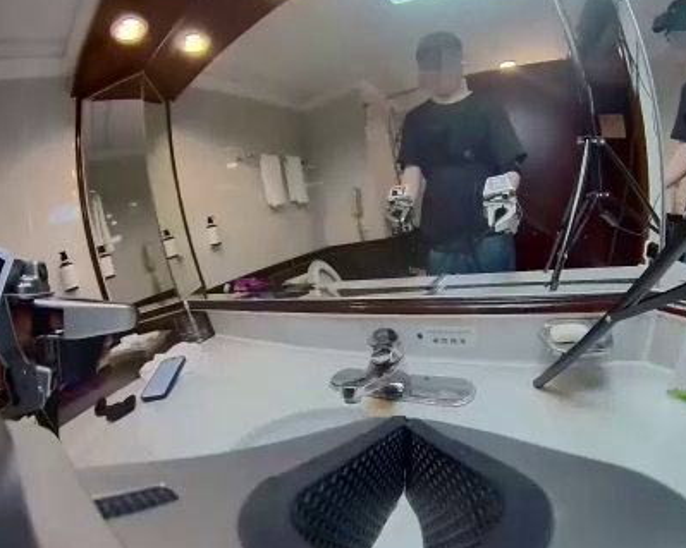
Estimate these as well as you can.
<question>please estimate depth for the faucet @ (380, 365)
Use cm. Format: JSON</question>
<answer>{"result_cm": 38.3}</answer>
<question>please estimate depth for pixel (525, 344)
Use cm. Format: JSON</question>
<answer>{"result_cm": 35.1}</answer>
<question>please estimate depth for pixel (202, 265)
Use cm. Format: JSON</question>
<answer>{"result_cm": 145.6}</answer>
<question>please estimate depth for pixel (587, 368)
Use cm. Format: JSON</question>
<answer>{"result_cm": 28.4}</answer>
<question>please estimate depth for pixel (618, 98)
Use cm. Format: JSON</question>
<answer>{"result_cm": 90.5}</answer>
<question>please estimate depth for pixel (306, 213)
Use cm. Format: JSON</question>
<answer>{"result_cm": 208.2}</answer>
